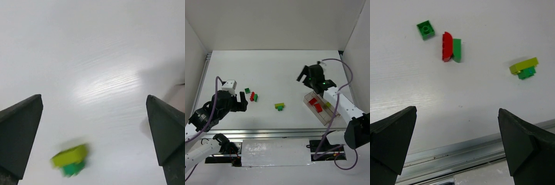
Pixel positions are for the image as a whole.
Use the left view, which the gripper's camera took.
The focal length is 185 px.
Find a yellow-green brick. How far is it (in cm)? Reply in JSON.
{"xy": [69, 156], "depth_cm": 32.4}
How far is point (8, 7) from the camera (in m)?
0.399
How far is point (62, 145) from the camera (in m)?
0.364
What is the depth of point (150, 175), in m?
0.296
